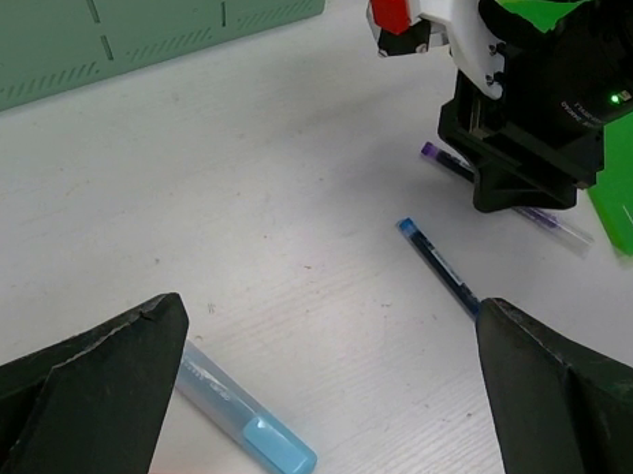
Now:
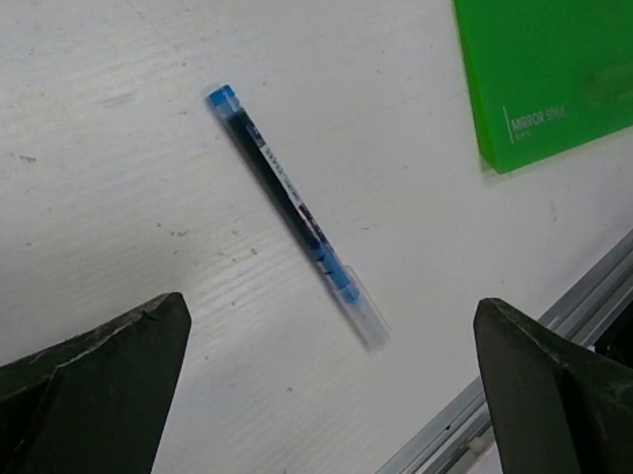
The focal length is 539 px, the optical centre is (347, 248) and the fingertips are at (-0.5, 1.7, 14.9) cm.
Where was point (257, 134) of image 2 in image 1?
[429, 243]
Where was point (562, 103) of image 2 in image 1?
out of view
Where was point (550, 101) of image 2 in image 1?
out of view
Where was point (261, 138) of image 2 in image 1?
[431, 245]
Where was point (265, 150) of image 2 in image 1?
[434, 252]
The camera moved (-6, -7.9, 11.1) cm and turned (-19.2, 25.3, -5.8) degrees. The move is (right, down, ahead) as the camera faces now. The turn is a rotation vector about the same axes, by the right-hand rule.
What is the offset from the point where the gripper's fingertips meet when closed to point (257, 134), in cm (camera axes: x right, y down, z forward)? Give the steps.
Same point in image 1: (429, 243)
Lens distortion: small
With the camera's turn undone = (429, 243) rotated by (19.2, -25.3, 5.8) degrees = (192, 45)
Shift in y = 45 - 134 = -89 px
Pixels from centre = 45 - 248 = -203 px
Depth = (focal length * move down - pixels from centre * move ahead) / shift = (539 * (-7.9) - (-203) * 11.1) / (-89) = (-4258.1 - (-2253.3)) / (-89) = -2004.8 / (-89) = 22.5 cm
Right of the camera = (x - centre x) * depth / focal length = (257 - 347) * 22.5 / 539 = -3.8 cm
Down from the camera = (y - centre y) * depth / focal length = (134 - 248) * 22.5 / 539 = -4.8 cm
From the fingertips = (right, down, depth) - fingertips = (-3.8, -4.8, 22.5) - (-0.5, 1.7, 14.9) = (-3.3, -6.5, 7.6) cm
Between the fingers? no
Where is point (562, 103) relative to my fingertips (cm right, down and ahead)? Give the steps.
Same point in image 1: out of view, so can't triangulate
Depth by eye ~ 34.4 cm
Right of the camera ~ 13.8 cm
Down from the camera ~ -9.4 cm
From the fingertips = (right, down, depth) - fingertips = (13.8, -9.4, 34.4) - (-0.5, 1.7, 14.9) = (14.3, -11.1, 19.5) cm
Between the fingers? no
